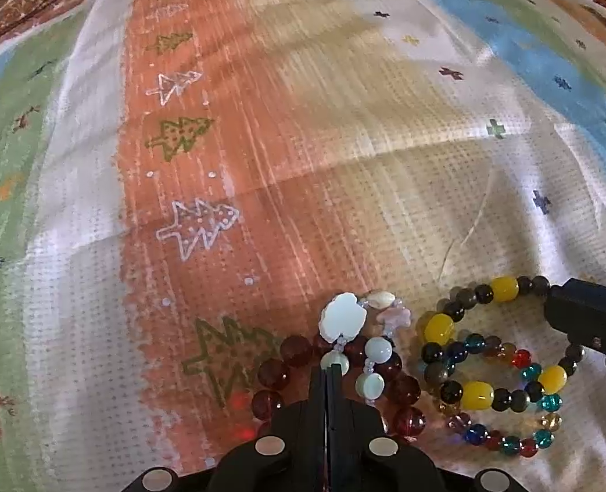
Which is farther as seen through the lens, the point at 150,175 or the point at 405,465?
the point at 150,175

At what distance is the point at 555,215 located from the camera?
170 millimetres

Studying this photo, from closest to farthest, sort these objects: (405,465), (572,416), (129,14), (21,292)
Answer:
(405,465) → (572,416) → (21,292) → (129,14)

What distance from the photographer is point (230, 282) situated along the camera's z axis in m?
0.16

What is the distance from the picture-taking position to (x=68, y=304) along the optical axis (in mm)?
148

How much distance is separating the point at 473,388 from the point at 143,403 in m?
0.14

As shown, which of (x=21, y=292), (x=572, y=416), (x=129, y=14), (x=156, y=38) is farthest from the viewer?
(x=129, y=14)

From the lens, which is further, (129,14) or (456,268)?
(129,14)

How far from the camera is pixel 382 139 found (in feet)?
0.63

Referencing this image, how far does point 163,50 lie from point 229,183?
168mm

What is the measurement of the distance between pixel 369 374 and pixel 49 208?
0.20 m

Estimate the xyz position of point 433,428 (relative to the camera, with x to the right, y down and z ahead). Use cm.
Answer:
(5.3, 7.4, 12.5)

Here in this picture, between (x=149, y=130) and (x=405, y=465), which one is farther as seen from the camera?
(x=149, y=130)

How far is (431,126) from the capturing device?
0.20 m

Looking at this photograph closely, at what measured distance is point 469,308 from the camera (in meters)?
0.15

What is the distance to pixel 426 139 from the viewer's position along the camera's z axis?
7.59 inches

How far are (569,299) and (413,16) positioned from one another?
0.945 ft

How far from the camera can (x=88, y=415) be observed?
0.12 metres

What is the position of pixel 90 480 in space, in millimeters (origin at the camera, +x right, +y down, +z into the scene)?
(-93, 95, 107)

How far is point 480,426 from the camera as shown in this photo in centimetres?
12.1

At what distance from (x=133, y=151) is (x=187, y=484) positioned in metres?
0.19

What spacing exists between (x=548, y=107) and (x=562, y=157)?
58 mm

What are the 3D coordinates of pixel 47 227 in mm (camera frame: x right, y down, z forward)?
(-149, -15, 170)
